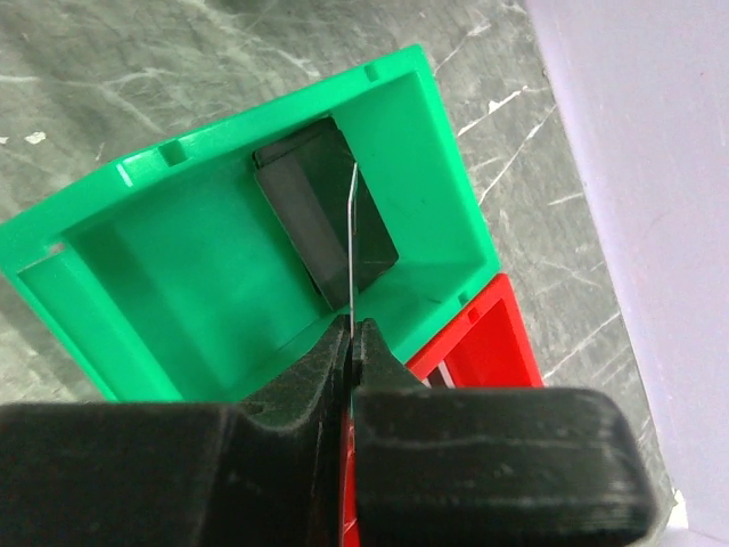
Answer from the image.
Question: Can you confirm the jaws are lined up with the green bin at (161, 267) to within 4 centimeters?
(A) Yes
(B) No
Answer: B

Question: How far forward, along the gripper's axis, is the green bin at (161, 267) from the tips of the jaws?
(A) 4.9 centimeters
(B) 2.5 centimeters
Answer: A

